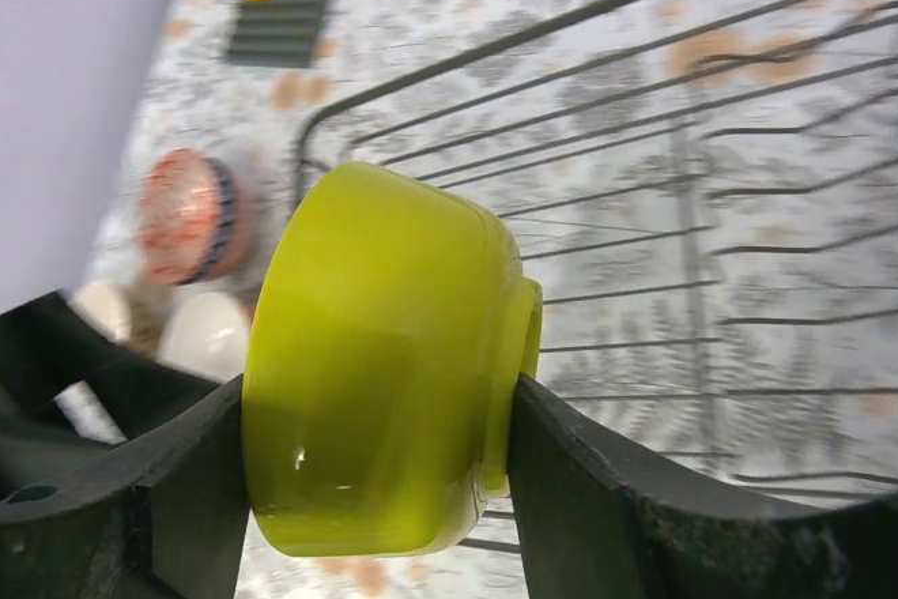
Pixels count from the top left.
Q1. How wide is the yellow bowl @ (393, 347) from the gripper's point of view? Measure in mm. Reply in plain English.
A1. Around 58 millimetres across.

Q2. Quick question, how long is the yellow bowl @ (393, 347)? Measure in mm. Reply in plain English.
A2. It's about 88 millimetres long.

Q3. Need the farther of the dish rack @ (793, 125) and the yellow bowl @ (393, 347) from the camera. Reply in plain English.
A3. The dish rack is farther.

